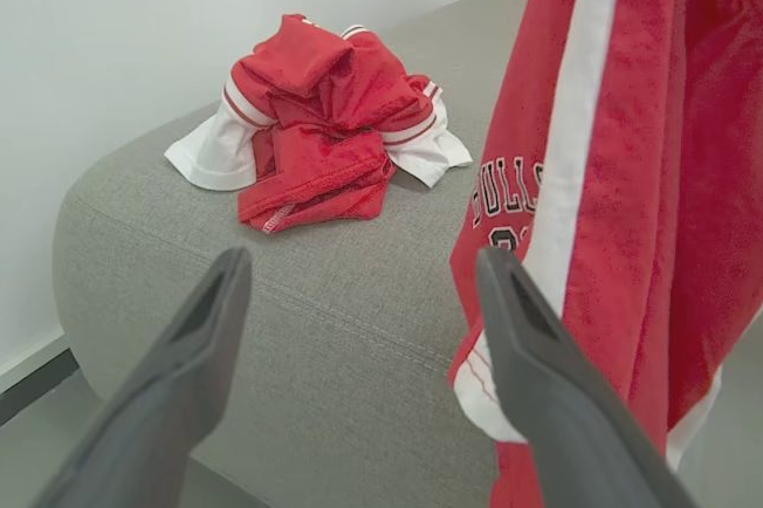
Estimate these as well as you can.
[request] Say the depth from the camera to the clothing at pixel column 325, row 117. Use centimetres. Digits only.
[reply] 43.5
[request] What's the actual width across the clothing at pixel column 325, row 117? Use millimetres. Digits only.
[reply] 148
